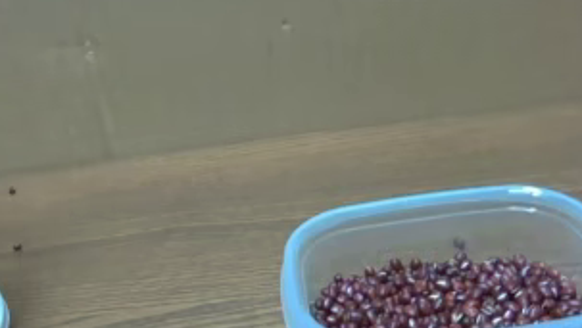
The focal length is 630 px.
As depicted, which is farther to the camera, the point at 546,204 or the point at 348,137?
the point at 348,137

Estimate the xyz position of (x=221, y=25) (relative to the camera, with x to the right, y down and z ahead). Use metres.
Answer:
(-0.066, -0.131, 0.587)

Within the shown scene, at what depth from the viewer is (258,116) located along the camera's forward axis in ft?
2.058

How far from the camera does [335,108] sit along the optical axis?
62.7 centimetres

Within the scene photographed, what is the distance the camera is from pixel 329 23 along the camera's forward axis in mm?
591

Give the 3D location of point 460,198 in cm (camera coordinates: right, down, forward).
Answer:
(9.1, 1.9, 34.6)

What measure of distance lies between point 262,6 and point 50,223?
0.899 ft

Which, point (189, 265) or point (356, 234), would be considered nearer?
point (356, 234)

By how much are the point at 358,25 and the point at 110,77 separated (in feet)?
0.804

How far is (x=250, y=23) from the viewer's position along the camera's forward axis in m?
0.587

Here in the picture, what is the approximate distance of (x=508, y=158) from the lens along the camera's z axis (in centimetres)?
53.7

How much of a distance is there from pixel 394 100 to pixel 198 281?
11.67 inches

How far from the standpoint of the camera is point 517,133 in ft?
1.904

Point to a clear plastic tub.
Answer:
(465, 309)

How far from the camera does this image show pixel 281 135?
25.06 inches

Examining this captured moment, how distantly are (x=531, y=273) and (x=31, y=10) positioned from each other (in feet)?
1.584

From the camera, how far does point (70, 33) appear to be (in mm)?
582

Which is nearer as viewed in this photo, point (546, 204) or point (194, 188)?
point (546, 204)
